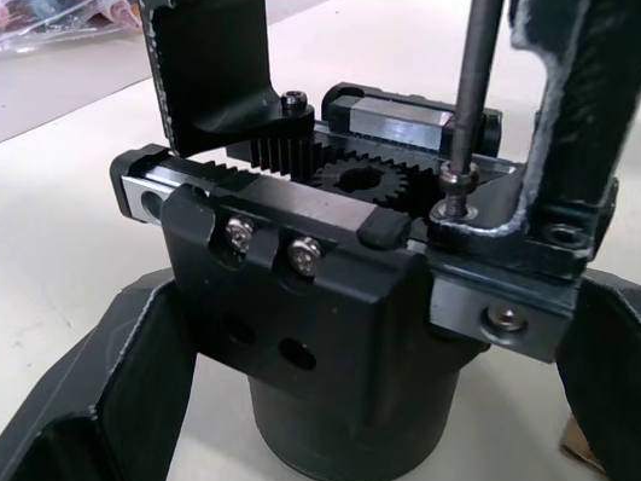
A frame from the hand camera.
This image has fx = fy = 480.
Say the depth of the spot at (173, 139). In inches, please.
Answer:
3 inches
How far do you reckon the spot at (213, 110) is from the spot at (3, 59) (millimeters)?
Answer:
352 millimeters
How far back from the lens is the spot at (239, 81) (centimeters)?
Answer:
9 centimeters
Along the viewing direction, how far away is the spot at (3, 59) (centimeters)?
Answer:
35 centimeters
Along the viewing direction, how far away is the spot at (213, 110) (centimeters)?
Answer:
8 centimeters
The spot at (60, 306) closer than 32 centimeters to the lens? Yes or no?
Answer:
Yes
